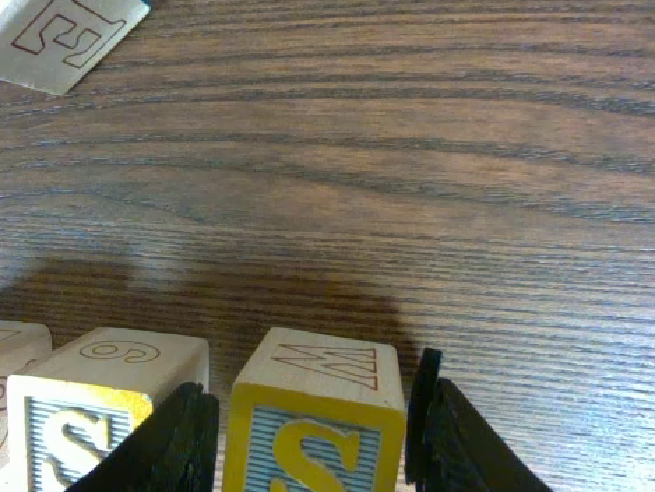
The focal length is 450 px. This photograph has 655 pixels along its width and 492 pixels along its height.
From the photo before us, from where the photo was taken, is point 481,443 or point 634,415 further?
point 634,415

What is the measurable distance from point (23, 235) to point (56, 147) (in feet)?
0.08

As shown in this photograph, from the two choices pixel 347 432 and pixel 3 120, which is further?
pixel 3 120

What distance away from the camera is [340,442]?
80 millimetres

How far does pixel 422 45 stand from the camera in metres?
0.10

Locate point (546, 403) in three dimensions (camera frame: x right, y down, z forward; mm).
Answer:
(49, 35, 106)

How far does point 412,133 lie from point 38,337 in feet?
0.34

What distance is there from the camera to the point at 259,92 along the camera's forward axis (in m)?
0.10

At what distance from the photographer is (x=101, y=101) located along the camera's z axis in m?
0.10

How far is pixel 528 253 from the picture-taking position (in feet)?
0.34

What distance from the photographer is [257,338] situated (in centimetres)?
10.9

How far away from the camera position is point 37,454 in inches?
3.30

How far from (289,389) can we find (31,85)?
84 millimetres

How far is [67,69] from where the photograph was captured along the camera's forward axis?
0.316 ft

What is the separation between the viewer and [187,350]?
0.10 meters

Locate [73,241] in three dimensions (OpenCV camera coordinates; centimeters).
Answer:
(-6.5, -0.1, 11.0)

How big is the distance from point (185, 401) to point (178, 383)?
0.01 meters

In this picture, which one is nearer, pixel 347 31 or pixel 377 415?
pixel 377 415

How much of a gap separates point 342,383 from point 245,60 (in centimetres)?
7.3

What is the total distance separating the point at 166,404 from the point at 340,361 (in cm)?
3.5

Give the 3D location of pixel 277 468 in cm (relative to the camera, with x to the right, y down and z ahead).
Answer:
(-0.9, 4.0, 8.1)
